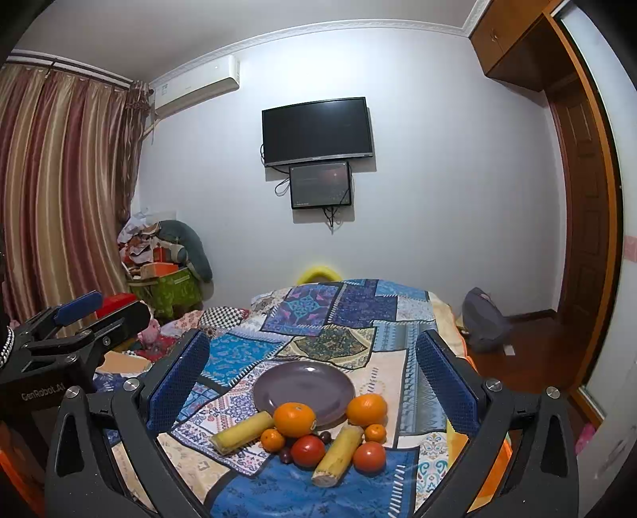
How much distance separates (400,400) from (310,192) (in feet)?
4.483

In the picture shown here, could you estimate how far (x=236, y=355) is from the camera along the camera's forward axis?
0.600 meters

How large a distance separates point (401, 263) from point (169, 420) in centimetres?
166.4

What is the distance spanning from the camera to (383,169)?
148.7 centimetres

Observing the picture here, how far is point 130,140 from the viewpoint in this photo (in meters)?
1.582

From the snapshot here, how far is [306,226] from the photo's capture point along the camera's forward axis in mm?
1663

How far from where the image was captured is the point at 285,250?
172.5 centimetres

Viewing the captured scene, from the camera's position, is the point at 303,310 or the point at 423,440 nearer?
the point at 423,440

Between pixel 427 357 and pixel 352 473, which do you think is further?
pixel 352 473

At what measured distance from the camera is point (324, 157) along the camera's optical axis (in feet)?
4.836

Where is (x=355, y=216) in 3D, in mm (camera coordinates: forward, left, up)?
(1589, -289, 313)

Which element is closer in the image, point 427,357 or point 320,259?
point 427,357

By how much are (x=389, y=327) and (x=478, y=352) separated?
113.6 cm

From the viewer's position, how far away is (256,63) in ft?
4.781

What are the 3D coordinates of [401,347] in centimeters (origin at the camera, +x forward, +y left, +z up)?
(57.6, -23.2, -21.2)

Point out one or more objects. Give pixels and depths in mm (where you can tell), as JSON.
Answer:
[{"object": "dark bag", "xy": [483, 319], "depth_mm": 1301}, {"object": "empty purple plate", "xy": [304, 389], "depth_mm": 449}, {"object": "wooden floor", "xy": [529, 359]}]

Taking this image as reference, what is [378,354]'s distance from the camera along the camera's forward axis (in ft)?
1.886

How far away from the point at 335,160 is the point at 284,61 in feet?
3.194
